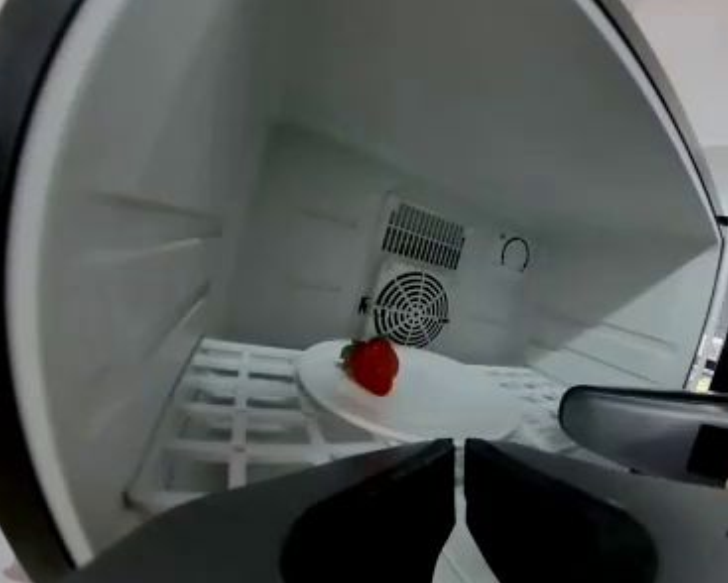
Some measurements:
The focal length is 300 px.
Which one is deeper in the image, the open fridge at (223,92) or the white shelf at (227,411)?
Probably the white shelf.
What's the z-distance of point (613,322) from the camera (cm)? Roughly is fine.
Depth: 23 cm.
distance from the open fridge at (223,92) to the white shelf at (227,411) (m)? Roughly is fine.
Straight line: 0.14 m.
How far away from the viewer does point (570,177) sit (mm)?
Close to 170 mm.
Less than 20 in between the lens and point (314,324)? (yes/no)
yes
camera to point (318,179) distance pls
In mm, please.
The camera is 247 mm from point (318,179).
